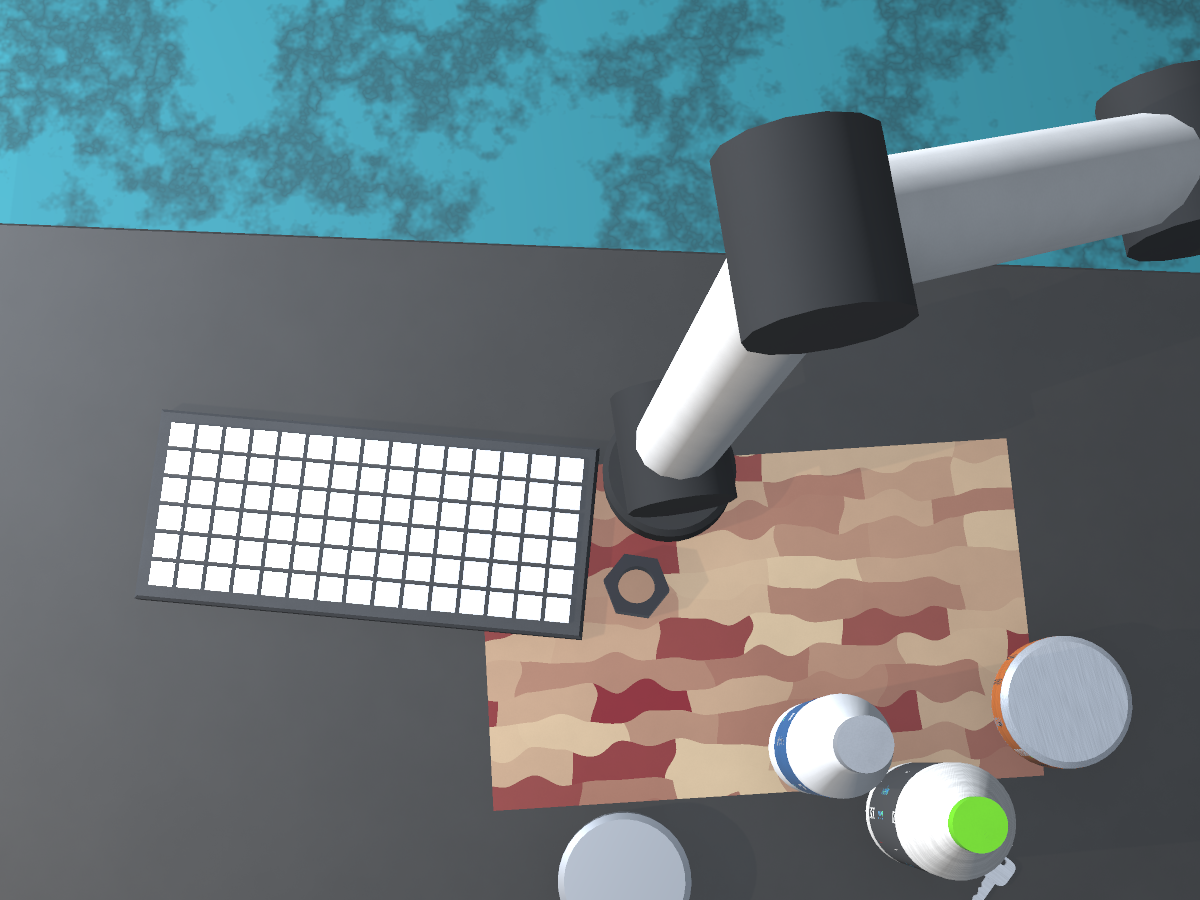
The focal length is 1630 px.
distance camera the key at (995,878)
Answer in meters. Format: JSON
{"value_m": 1.062}

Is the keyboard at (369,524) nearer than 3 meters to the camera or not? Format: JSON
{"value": true}

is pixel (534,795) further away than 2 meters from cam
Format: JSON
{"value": false}

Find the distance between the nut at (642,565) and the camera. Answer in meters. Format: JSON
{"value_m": 1.085}

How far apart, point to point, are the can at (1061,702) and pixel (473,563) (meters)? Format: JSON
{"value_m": 0.393}

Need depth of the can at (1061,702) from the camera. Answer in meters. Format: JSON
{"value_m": 1.051}

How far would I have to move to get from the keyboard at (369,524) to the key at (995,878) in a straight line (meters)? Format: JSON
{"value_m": 0.473}

